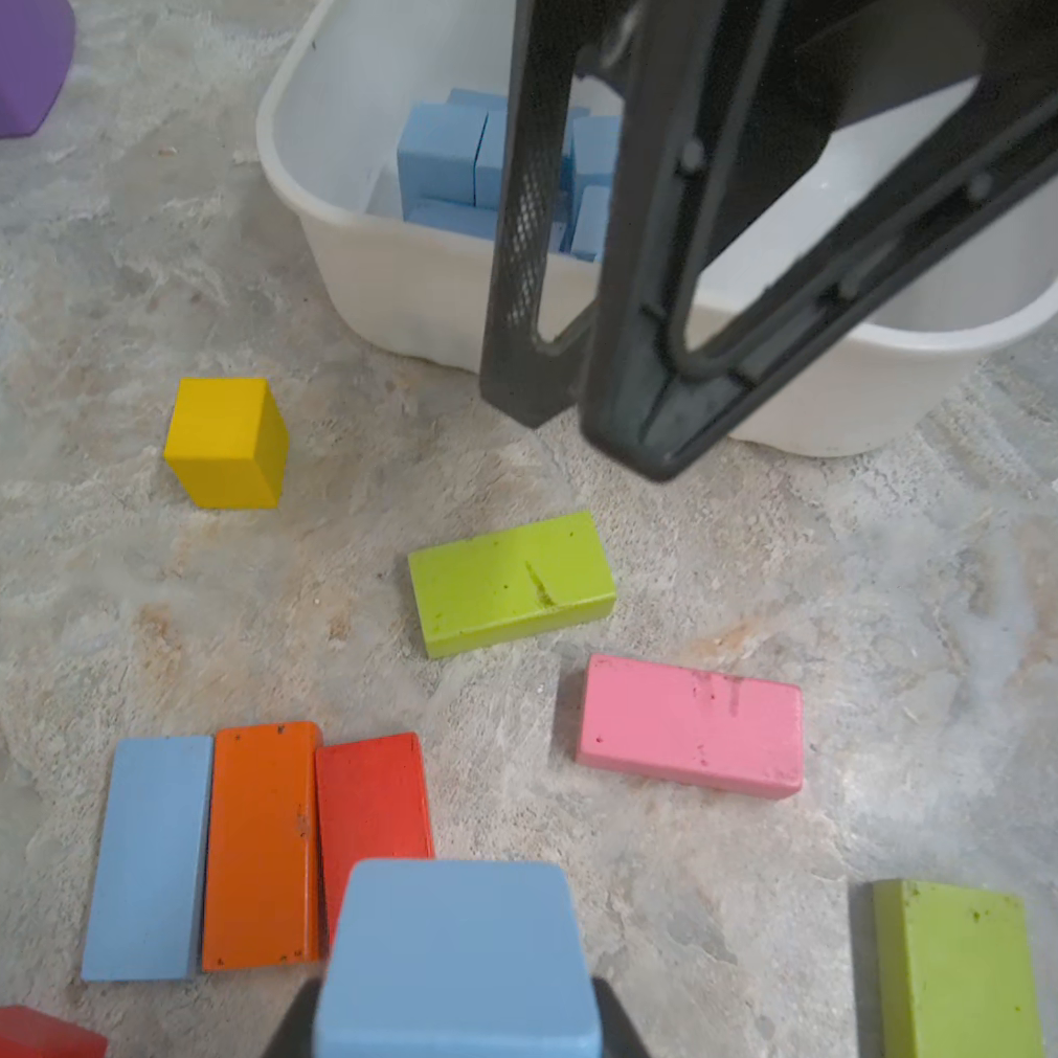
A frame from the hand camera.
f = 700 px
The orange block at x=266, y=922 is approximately 3 centimetres in width.
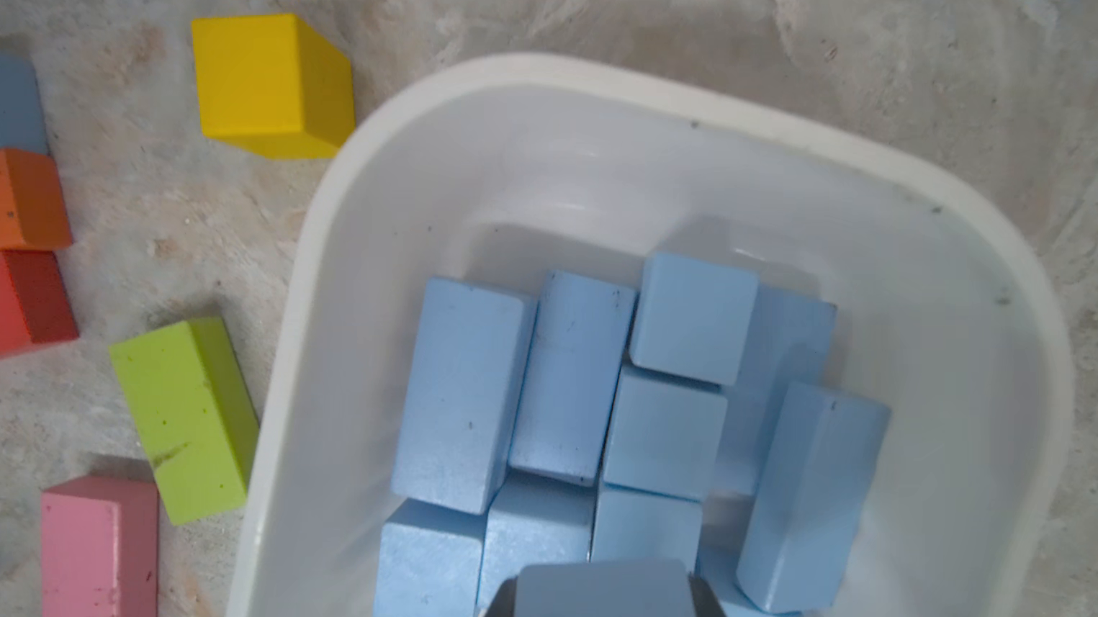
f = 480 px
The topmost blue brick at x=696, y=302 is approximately 3 centimetres in width.
